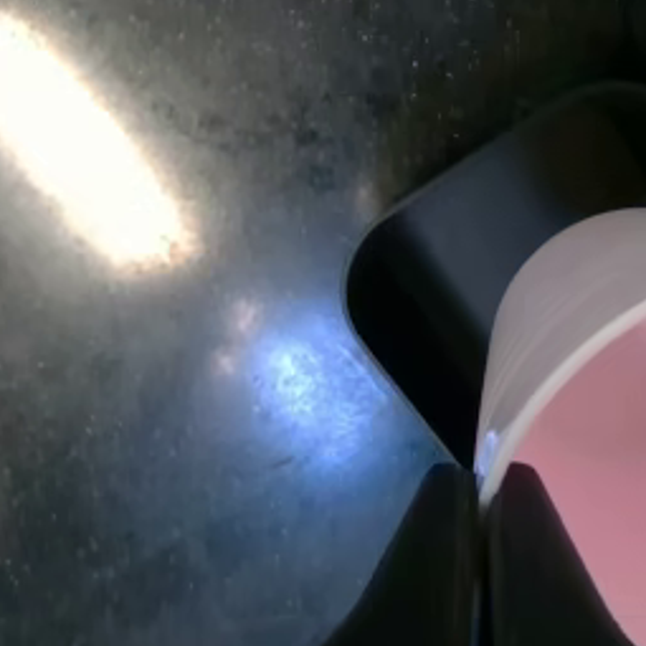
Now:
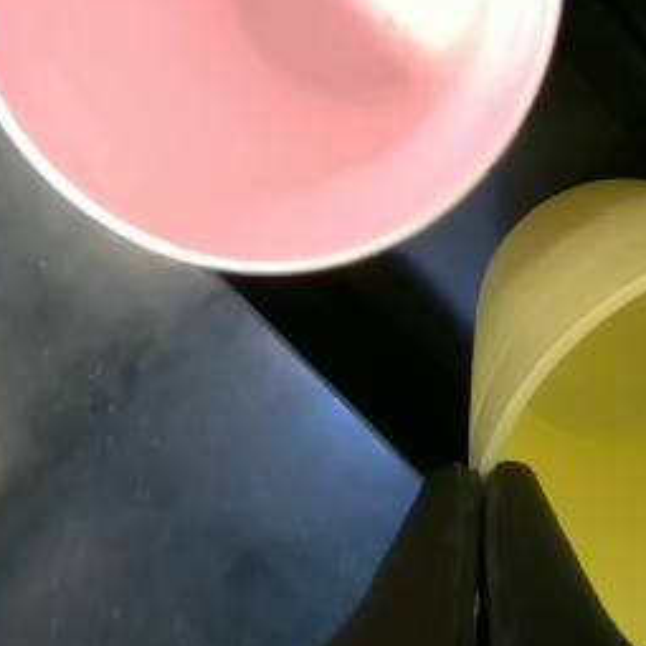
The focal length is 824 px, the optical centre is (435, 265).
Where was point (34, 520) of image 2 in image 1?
[195, 620]
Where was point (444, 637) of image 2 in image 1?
on the gripper
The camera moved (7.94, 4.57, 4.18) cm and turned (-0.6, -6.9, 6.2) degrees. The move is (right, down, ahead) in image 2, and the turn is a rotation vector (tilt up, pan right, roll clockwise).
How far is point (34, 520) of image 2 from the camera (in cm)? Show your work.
In image 1: (195, 620)
Lens distortion: small
With the camera's turn undone = (195, 620) rotated by (0.6, 6.9, -6.2) degrees = (338, 619)
Parallax in x = 338 - 34 = 304 px
Pixels from centre = 338 - 435 = -97 px
Depth = (focal length * move right - pixels from centre * move ahead) / parallax = (824 * 7.94 - (-97) * 4.18) / 304 = (6542.56 - (-405.46)) / 304 = 6948.02 / 304 = 22.9 cm
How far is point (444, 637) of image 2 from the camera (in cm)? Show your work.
In image 1: it moves with the camera, so can't triangulate
Depth by eye: about 6.3 cm
